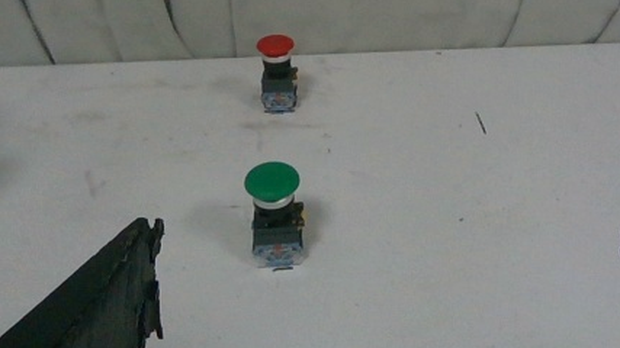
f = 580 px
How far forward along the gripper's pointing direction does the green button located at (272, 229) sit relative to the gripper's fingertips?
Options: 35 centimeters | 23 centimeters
23 centimeters
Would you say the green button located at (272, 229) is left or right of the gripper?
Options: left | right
left
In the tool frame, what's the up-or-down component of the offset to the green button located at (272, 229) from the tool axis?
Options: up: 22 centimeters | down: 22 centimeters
down: 22 centimeters
